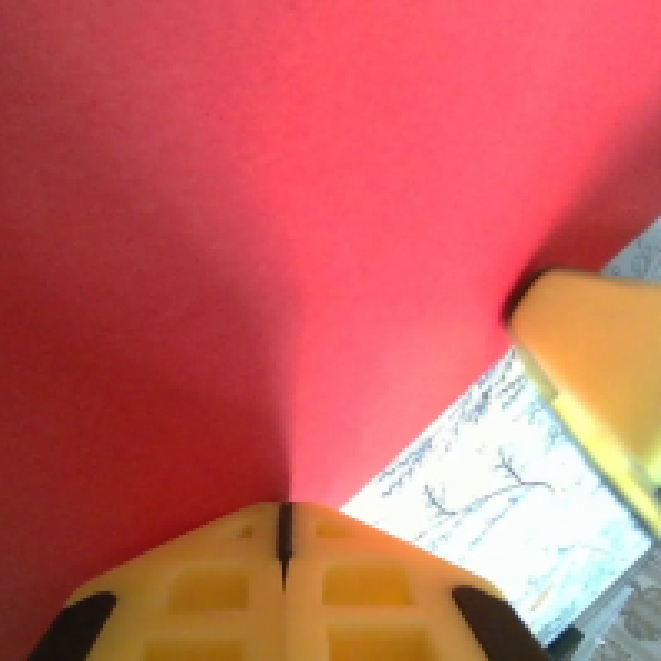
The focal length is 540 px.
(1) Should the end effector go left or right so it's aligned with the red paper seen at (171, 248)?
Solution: left
